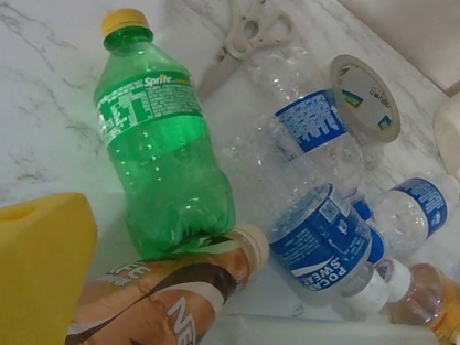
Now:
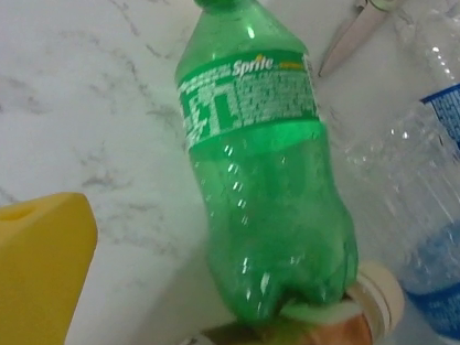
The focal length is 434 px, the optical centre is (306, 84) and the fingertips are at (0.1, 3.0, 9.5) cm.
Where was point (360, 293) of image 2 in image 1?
[238, 237]
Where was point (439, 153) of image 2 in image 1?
[282, 139]
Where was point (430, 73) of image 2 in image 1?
[273, 99]
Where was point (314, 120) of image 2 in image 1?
[200, 116]
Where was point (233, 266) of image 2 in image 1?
[149, 216]
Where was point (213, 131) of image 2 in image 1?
[132, 123]
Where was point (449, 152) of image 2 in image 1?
[290, 141]
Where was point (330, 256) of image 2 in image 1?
[217, 202]
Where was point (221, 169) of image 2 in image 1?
[138, 149]
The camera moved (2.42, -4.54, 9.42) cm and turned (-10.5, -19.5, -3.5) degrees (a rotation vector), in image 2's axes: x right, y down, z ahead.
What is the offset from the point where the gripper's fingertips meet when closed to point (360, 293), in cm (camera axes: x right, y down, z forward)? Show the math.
Match in image 1: (238, 237)
Lens distortion: small
Corrected for the turn = (238, 237) rotated by (10.5, 19.5, 3.5) degrees = (381, 152)
Parallax in y = 152 - 293 = -141 px
Pixels from centre = 152 - 84 = 68 px
Depth = (focal length · move down - pixels from centre · move ahead) / parallax = (434 · (-4.54) - 68 · 9.42) / (-141) = (-1970.36 - 640.56) / (-141) = -2610.92 / (-141) = 18.5 cm
Right of the camera = (x - centre x) · depth / focal length = (360 - 306) · 18.5 / 434 = 2.3 cm
Down from the camera = (y - centre y) · depth / focal length = (293 - 84) · 18.5 / 434 = 8.9 cm
Offset = (right, down, depth) - fingertips = (2.3, 8.9, 18.5) - (0.1, 3.0, 9.5) = (2.2, 5.9, 9.0) cm
Is that point where the fingertips would close? no
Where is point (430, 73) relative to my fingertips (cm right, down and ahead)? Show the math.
Match in image 1: (273, 99)
Lens distortion: small
Corrected for the turn = (273, 99) rotated by (10.5, 19.5, 3.5) degrees = (426, 20)
Parallax in y = 20 - 73 = -53 px
Pixels from centre = 20 - 84 = -64 px
Depth = (focal length · move down - pixels from centre · move ahead) / parallax = (434 · (-4.54) - (-64) · 9.42) / (-53) = (-1970.36 - (-602.88)) / (-53) = -1367.48 / (-53) = 25.8 cm
Right of the camera = (x - centre x) · depth / focal length = (430 - 306) · 25.8 / 434 = 7.4 cm
Down from the camera = (y - centre y) · depth / focal length = (73 - 84) · 25.8 / 434 = -0.7 cm
Offset = (right, down, depth) - fingertips = (7.4, -0.7, 25.8) - (0.1, 3.0, 9.5) = (7.3, -3.7, 16.3) cm
Is that point where the fingertips would close? no
